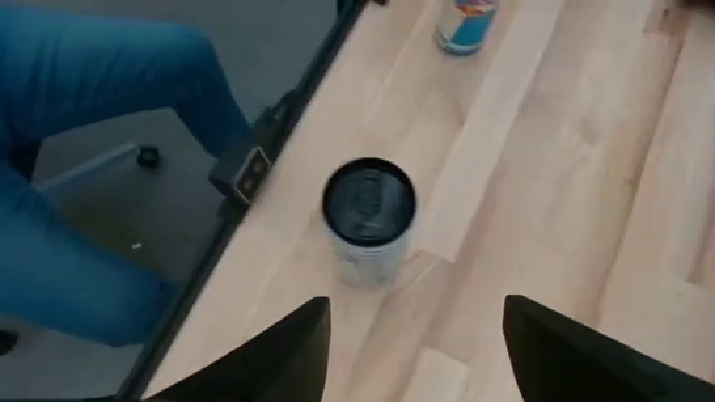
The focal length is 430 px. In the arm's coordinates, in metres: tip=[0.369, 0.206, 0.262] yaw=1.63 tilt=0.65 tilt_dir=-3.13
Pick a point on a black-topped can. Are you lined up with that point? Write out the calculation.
Black-topped can: at (368, 218)
Going straight down, the gripper lands at: (384, 347)
Offset right in the image ≈ -0.014 m
Offset up in the image ≈ 0.066 m
Image right, in the arm's axes = (cos(yaw), sin(yaw)) = (cos(1.63), sin(1.63)) = (-0.059, 0.998)
Image up, in the arm's axes = (-sin(yaw), cos(yaw)) = (-0.998, -0.059)
Move = offset right × image right + offset up × image up = -0.014 × (-0.059, 0.998) + 0.066 × (-0.998, -0.059) = (-0.065, -0.018) m
Goal = tip + move = (0.369, 0.206) + (-0.065, -0.018) = (0.304, 0.188) m
Length of the move = √((-0.065)² + (-0.018)²) = 0.067 m
Lined up (within 0.02 m)? 0.067 ≥ 0.02, so no
